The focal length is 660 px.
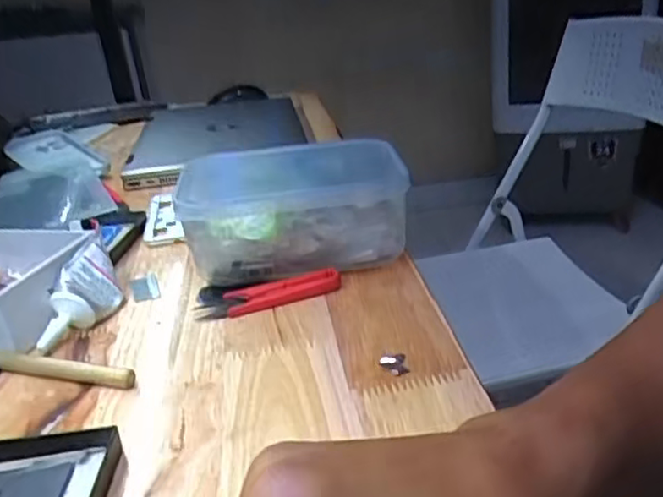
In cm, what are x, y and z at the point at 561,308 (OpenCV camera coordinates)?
(32.1, 8.4, 90.1)

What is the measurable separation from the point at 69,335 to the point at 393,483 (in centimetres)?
33.8

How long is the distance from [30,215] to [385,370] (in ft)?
1.218

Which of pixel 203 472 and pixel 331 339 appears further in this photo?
pixel 331 339

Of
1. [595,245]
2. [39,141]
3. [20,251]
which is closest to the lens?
[20,251]

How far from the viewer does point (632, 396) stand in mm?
244

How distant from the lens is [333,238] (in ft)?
1.577

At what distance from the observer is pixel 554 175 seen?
169.1 cm

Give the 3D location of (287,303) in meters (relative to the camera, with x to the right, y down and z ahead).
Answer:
(-0.030, 0.039, 0.465)

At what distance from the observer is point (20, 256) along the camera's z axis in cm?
51.7

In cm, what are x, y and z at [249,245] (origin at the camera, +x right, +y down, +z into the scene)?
(-5.6, -0.2, 47.0)

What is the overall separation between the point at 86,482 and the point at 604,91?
2.744 ft

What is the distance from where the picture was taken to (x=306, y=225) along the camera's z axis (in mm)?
470

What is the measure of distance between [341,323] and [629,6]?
1603 mm

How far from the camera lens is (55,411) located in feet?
1.256

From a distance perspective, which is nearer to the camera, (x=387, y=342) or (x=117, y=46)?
(x=387, y=342)

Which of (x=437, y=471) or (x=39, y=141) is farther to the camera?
(x=39, y=141)

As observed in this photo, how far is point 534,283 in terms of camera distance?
37.86 inches

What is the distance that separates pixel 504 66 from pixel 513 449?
6.762ft

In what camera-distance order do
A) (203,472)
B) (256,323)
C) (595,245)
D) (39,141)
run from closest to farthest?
1. (203,472)
2. (256,323)
3. (39,141)
4. (595,245)

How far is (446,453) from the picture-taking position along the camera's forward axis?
187 mm

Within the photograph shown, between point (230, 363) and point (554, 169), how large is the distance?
56.74 inches

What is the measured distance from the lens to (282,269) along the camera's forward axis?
1.580 ft
